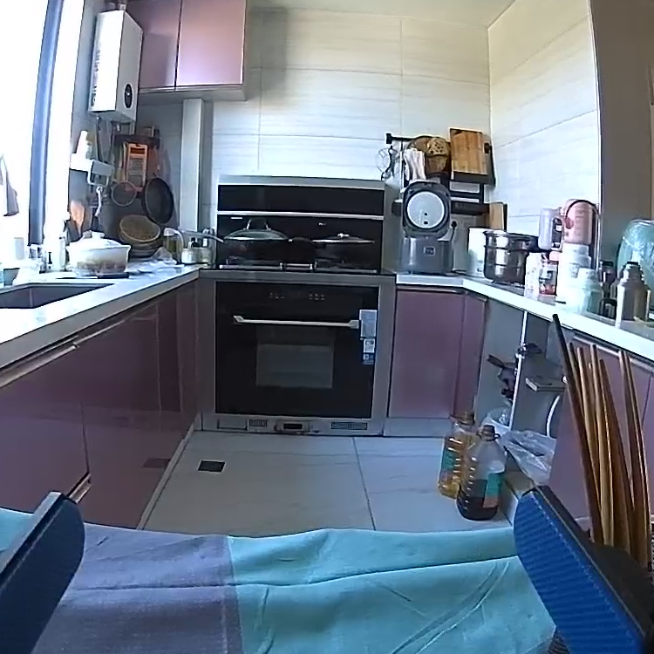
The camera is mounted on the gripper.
What would you say the width of the oven located at (303, 348) is (meters)?
Answer: 0.80 m
Give me the depth of the oven located at (303, 348). Answer in meters.
Answer: 2.43 m
